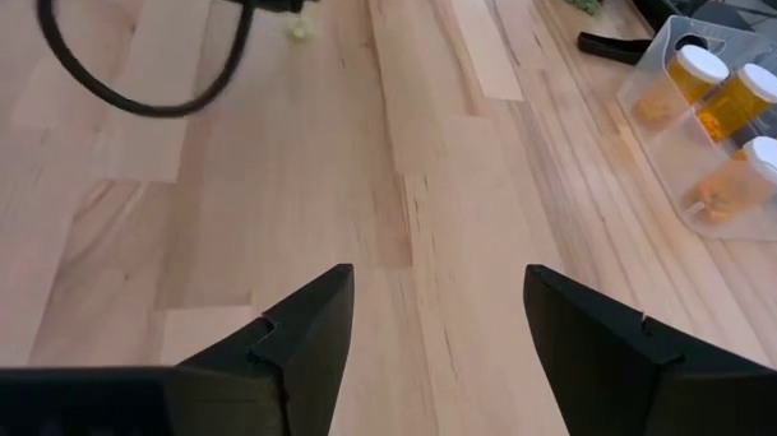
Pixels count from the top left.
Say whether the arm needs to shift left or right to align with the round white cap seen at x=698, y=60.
right
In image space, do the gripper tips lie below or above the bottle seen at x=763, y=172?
below
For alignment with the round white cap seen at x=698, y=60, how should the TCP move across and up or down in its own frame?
right 24.4 cm, up 5.2 cm
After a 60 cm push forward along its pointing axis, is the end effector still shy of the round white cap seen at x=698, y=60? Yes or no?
no
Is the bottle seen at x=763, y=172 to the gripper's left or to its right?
right
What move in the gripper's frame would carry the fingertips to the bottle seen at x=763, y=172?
right 24.8 cm, down 2.4 cm, forward 19.3 cm
